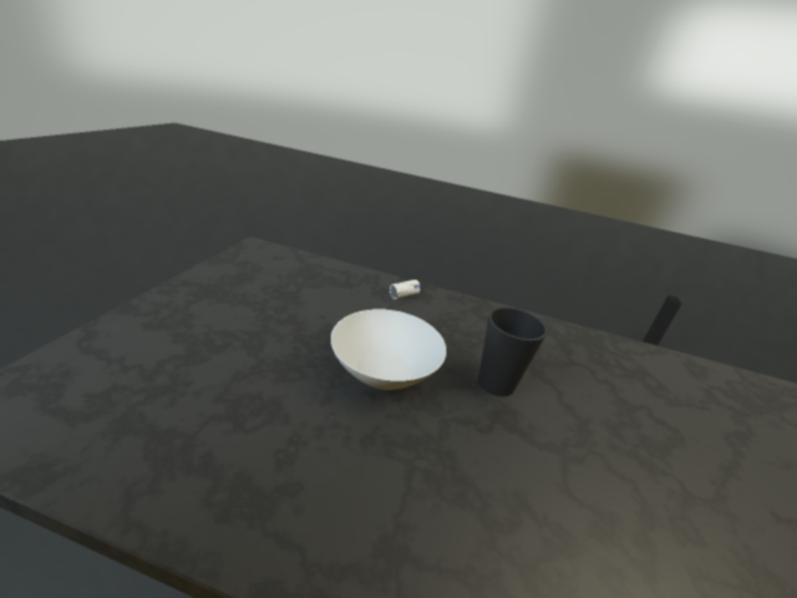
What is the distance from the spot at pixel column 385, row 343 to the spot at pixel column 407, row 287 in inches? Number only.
6.5
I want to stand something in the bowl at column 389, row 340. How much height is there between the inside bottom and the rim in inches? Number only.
1.9
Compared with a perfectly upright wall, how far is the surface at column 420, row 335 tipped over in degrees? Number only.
34
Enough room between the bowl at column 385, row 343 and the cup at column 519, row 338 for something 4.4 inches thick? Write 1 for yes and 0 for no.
0
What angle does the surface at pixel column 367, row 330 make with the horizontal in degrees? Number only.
52
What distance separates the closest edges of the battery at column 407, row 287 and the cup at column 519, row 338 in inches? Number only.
8.2
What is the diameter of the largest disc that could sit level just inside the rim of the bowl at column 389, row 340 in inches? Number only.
5.8
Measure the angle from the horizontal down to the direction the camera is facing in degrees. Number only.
30
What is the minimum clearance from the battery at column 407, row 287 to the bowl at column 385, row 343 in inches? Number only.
4.9
